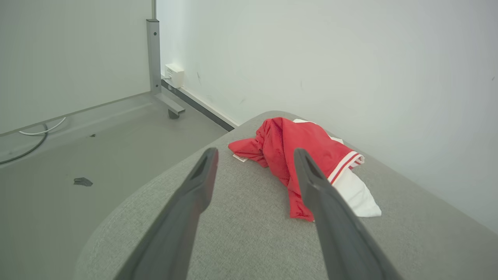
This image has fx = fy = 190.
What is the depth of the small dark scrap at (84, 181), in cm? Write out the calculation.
Actual size ≈ 6.0 cm
Endpoints: (73, 180), (92, 183)
Size in pixels = sqrt((92 - 73)^2 + (183 - 180)^2) = 19 px
Distance from the camera = focal length * actual size / size in pixels = 190 * 6.0 / 19 = 60.0 cm
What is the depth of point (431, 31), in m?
0.40
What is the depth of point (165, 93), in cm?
96.3
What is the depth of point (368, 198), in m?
0.29
